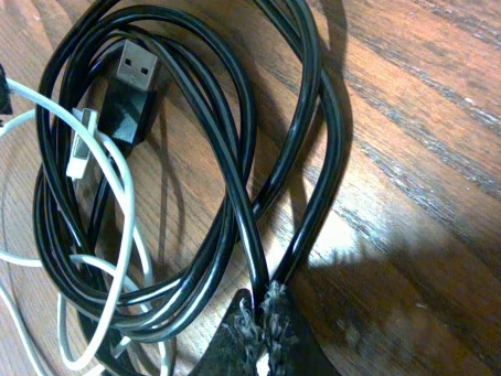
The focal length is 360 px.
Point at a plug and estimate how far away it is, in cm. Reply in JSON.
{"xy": [129, 99], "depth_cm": 11.8}
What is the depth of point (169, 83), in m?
0.119
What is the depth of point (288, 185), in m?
0.095
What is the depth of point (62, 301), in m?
0.157
